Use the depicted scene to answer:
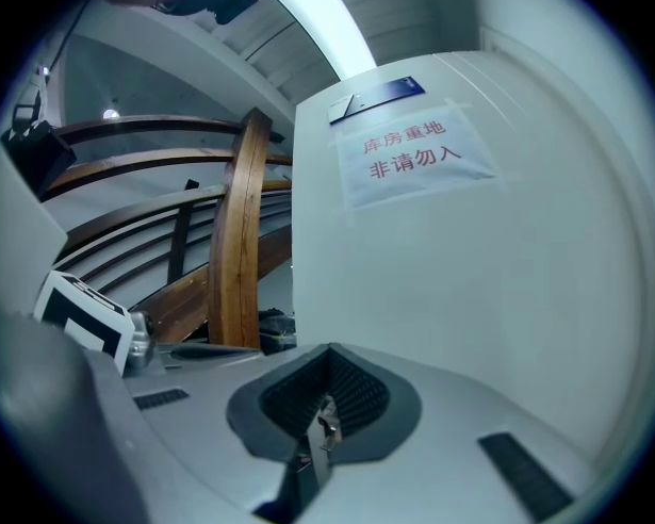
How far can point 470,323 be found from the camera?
187 mm

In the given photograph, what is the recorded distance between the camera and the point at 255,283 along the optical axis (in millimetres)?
585

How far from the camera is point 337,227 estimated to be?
32.3 cm

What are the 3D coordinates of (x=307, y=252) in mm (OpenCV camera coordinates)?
(-45, -20, 353)

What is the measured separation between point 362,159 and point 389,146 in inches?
2.51

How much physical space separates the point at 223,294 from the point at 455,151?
71.3 centimetres

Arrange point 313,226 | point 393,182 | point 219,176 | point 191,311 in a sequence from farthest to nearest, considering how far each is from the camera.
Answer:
point 219,176 → point 191,311 → point 313,226 → point 393,182

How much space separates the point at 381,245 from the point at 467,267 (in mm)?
145

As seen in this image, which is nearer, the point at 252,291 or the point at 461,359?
the point at 461,359

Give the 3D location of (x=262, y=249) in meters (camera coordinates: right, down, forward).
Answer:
(-0.340, -0.064, 0.808)

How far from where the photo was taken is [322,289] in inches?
12.69

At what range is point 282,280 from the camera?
8.108ft

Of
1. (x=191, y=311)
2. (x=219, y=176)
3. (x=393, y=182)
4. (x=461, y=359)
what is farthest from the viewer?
(x=219, y=176)

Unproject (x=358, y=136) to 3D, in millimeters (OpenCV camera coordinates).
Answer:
(73, -301, 325)

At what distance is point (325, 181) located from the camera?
0.35m

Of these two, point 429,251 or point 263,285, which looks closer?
point 429,251

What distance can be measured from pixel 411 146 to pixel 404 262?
0.784 feet

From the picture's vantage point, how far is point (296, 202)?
15.46 inches

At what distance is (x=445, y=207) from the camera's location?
22.5 cm

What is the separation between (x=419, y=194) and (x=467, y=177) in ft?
0.31

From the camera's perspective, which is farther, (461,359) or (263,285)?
(263,285)

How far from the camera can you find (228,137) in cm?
85.8

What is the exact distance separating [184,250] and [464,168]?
6.887ft
